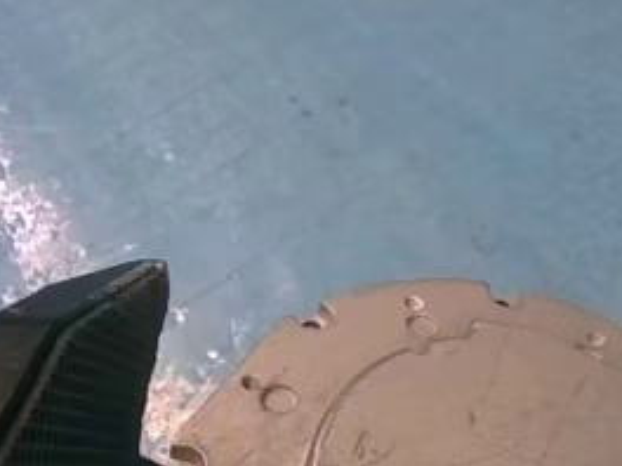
Along the camera's viewing axis, the point at (375, 464) is 109 millimeters out.
Looking at the point at (458, 349) and the point at (34, 337), the camera sits closer to the point at (34, 337).
Taking depth into account, the point at (76, 147) and the point at (81, 3) are 74 millimeters apart.
The camera sees the point at (76, 147) at a depth of 282 millimeters.
